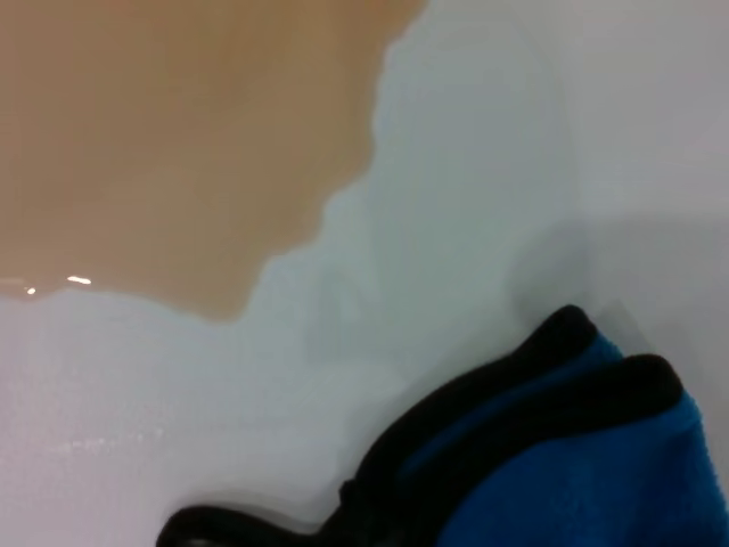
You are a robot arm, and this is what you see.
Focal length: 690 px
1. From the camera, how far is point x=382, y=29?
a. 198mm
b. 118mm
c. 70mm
a.
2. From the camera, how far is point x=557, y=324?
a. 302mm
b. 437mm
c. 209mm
c.
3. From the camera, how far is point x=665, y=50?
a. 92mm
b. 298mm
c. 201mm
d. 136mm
c.
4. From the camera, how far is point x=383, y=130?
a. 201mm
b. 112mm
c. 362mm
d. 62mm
a.
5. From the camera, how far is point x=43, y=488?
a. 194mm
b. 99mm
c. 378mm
a.
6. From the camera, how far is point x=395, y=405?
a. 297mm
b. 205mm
b.
